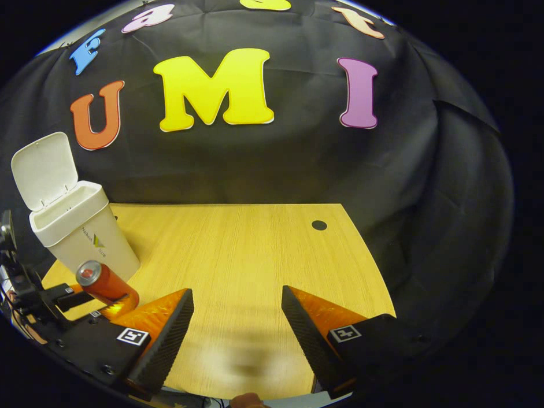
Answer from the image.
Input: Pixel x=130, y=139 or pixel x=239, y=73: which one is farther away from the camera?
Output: pixel x=130, y=139
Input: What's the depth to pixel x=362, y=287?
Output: 42.0 cm
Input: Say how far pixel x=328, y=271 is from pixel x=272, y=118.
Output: 53.5 cm
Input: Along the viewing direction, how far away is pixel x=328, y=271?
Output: 47.6 cm
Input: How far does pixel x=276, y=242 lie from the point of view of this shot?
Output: 57.1 cm
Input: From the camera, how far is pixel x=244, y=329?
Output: 31.0 cm
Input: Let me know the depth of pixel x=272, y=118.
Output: 52.1 cm
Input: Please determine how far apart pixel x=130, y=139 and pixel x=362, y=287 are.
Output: 92.8 cm
